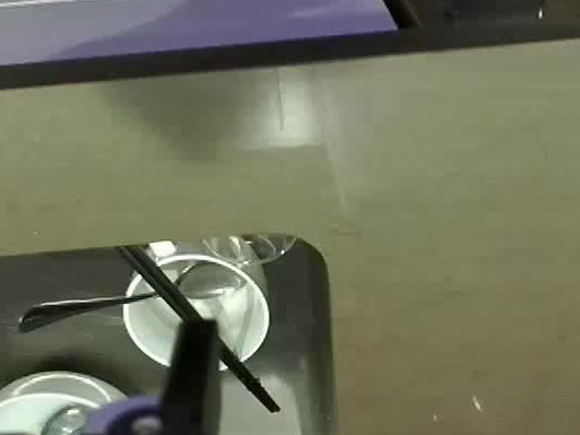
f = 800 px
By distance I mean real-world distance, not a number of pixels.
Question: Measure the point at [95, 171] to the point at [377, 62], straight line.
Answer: 16 cm

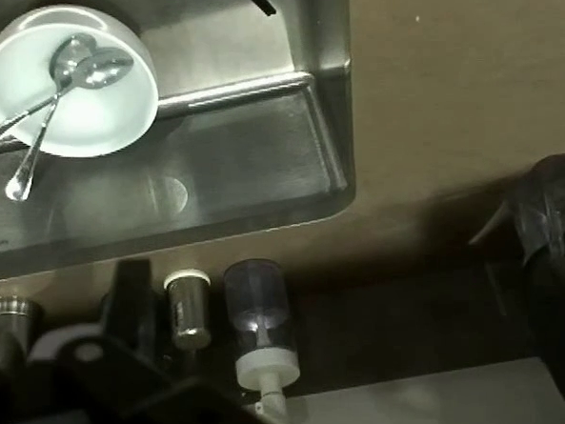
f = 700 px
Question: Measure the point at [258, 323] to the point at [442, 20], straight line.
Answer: 32 cm

